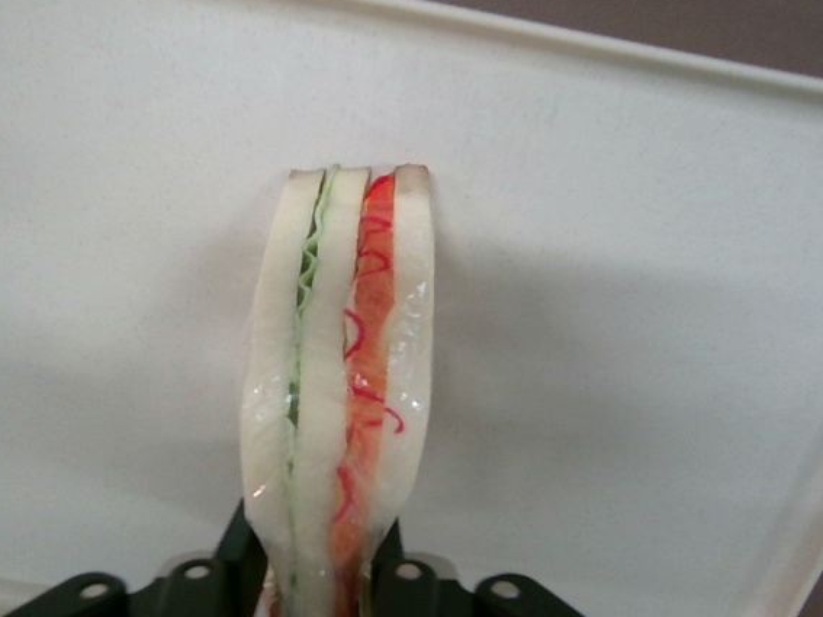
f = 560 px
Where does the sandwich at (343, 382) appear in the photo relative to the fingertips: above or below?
Above
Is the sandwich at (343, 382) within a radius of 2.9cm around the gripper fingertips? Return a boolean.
False
